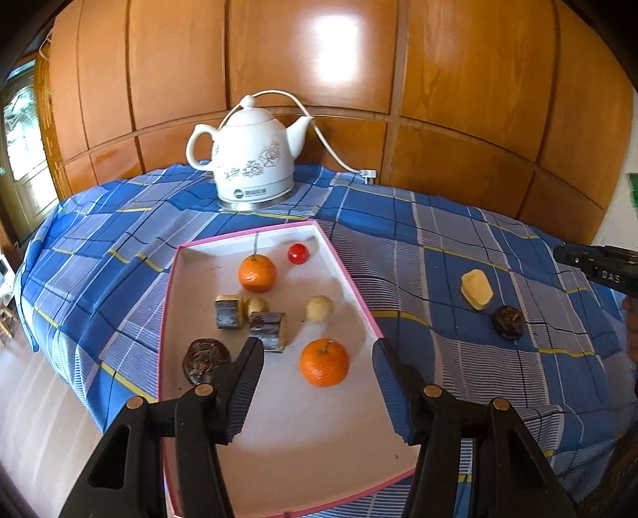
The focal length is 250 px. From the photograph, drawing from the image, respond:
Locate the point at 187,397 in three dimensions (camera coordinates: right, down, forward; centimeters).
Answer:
(-4.4, 4.0, 6.7)

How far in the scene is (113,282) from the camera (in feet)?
0.79

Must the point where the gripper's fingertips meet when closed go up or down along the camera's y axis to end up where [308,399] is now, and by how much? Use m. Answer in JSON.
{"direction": "down", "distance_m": 0.063}

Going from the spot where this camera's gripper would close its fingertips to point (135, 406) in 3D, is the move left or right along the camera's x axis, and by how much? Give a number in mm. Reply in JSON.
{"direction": "left", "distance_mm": 62}

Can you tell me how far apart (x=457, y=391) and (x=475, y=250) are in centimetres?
27.5

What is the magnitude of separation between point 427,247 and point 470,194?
0.29 meters

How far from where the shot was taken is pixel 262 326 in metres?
0.19

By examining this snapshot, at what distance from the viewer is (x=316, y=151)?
0.51m

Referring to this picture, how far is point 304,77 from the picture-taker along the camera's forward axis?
389mm

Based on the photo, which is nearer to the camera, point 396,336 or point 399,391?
point 399,391

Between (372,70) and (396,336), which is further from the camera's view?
(372,70)

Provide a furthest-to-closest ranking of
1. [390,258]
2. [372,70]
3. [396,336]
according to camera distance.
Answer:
[372,70]
[390,258]
[396,336]

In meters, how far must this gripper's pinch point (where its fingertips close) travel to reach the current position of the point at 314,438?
0.09

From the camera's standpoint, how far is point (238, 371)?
0.09m

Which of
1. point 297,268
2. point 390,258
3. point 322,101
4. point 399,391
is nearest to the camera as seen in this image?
point 399,391

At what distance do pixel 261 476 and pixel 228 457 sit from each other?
29 mm

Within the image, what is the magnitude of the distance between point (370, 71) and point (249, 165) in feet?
1.05

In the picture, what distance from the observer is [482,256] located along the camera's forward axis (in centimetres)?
33.9

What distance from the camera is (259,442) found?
5.97 inches

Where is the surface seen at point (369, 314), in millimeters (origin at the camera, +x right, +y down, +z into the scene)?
(46, 32, 209)

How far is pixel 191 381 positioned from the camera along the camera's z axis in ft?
0.55

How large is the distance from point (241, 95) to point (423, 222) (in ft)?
1.62

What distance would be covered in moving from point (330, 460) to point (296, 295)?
0.547ft

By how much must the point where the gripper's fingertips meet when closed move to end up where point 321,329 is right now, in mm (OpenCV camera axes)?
(5, 14, 99)

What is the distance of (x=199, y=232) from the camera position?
1.160 ft

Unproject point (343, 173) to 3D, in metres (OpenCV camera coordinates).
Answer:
(0.062, -0.243, 0.532)

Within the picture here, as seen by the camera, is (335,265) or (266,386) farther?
(335,265)
